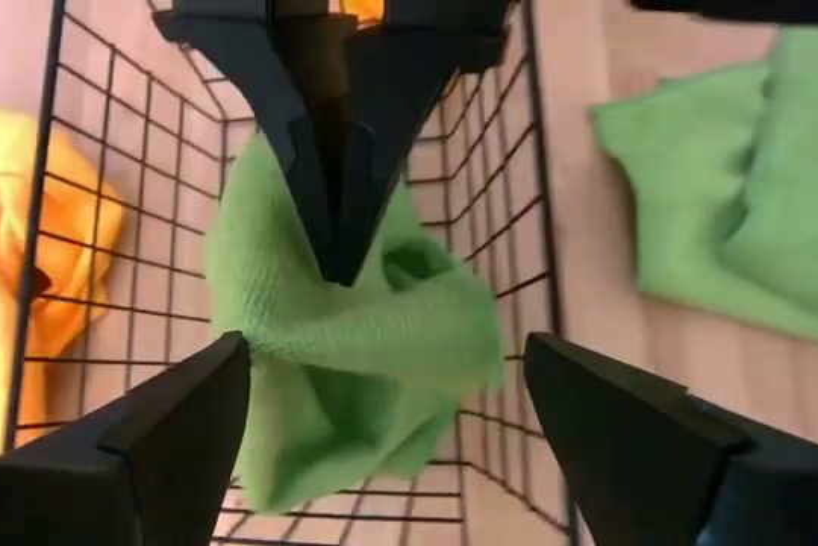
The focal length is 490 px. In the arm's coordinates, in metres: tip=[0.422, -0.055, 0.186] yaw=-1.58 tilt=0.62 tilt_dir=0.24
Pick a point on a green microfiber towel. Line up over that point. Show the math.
Green microfiber towel: pixel (355, 349)
Going straight down, the gripper lands at: (418, 388)
Error right in the picture: about -0.009 m
Error up in the picture: about 0.005 m
Picture right, in the arm's axes = (cos(yaw), sin(yaw)) = (cos(-1.58), sin(-1.58)) = (-0.009, -1.000)
Picture up, in the arm's axes = (-sin(yaw), cos(yaw)) = (1.000, -0.009)
Move = error right * picture right + error up * picture up = -0.009 * (-0.009, -1.000) + 0.005 * (1.000, -0.009) = (0.005, 0.009) m
New position = tip + move = (0.422, -0.055) + (0.005, 0.009) = (0.427, -0.046) m
Distance to move = sqrt(0.005^2 + 0.009^2) = 0.010 m
Lined up before moving (within 0.02 m)? 0.010 < 0.02, so yes
